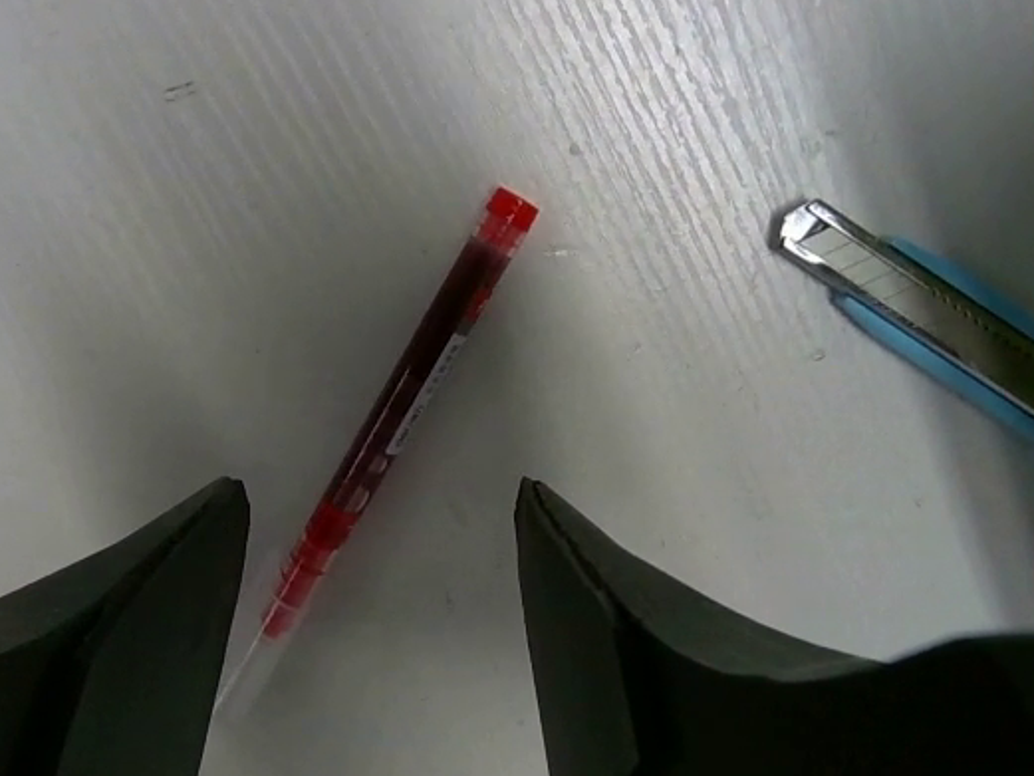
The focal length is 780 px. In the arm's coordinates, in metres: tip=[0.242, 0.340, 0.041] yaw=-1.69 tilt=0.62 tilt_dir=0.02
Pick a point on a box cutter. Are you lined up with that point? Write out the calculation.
Box cutter: pixel (939, 316)
Going straight down, the gripper lands at: (393, 466)
Offset right in the image ≈ 0.106 m
Offset up in the image ≈ 0.035 m
Image right, in the arm's axes = (cos(yaw), sin(yaw)) = (cos(-1.69), sin(-1.69)) = (-0.119, -0.993)
Image up, in the arm's axes = (-sin(yaw), cos(yaw)) = (0.993, -0.119)
Move = offset right * image right + offset up * image up = 0.106 * (-0.119, -0.993) + 0.035 * (0.993, -0.119) = (0.022, -0.109) m
New position = tip + move = (0.242, 0.340) + (0.022, -0.109) = (0.264, 0.231) m
Length of the move = sqrt(0.022^2 + (-0.109)^2) = 0.111 m
Lined up (within 0.02 m)? 0.111 >= 0.02, so no
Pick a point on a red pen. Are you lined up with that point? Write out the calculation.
Red pen: pixel (393, 407)
Going straight down, the gripper lands at: (393, 466)
Offset right in the image ≈ -0.001 m
Offset up in the image ≈ 0.013 m
Image right, in the arm's axes = (cos(yaw), sin(yaw)) = (cos(-1.69), sin(-1.69)) = (-0.119, -0.993)
Image up, in the arm's axes = (-sin(yaw), cos(yaw)) = (0.993, -0.119)
Move = offset right * image right + offset up * image up = -0.001 * (-0.119, -0.993) + 0.013 * (0.993, -0.119) = (0.013, -0.001) m
New position = tip + move = (0.242, 0.340) + (0.013, -0.001) = (0.255, 0.339) m
Length of the move = sqrt(0.013^2 + (-0.001)^2) = 0.013 m
Lined up (within 0.02 m)? 0.013 < 0.02, so yes
